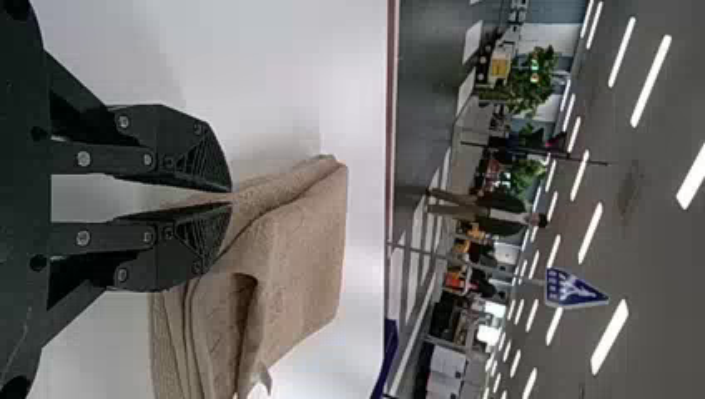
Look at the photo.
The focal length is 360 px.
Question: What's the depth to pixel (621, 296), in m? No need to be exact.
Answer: Roughly 4.6 metres

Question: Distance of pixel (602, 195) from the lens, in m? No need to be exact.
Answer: Roughly 6.2 metres

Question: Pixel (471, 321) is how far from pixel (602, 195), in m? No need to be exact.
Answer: Roughly 5.0 metres

